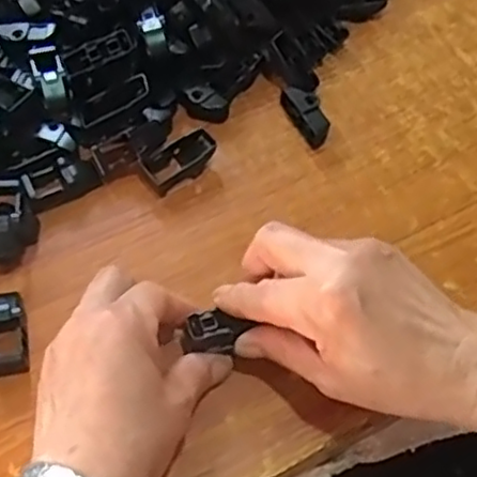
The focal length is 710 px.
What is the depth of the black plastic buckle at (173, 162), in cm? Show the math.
Opposite edges: (145, 180), (215, 140)
True span ≈ 5.4 cm
Apparent span = √((215 - 145)² + (180 - 140)²) = 81 px
Distance from the camera = focal length · true span / apparent span = 710 · 5.4 / 81 = 47.3 cm
